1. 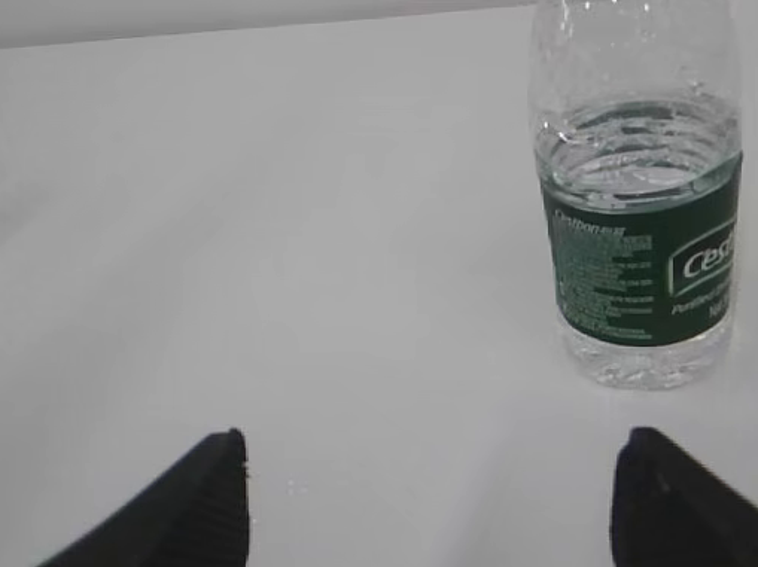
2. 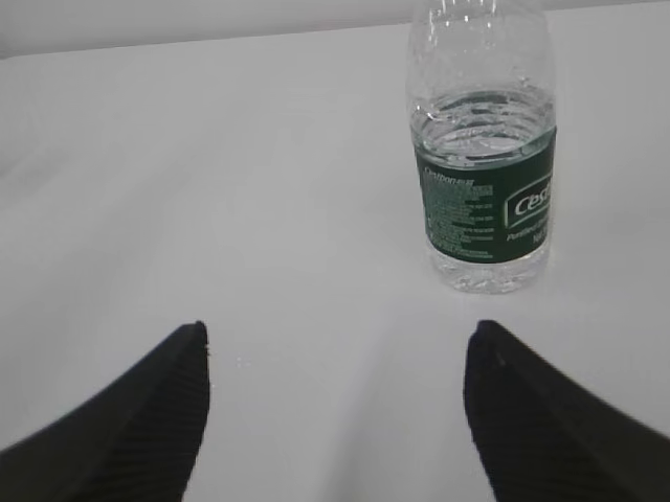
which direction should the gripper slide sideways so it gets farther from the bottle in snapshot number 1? left
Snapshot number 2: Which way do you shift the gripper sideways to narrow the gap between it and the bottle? right
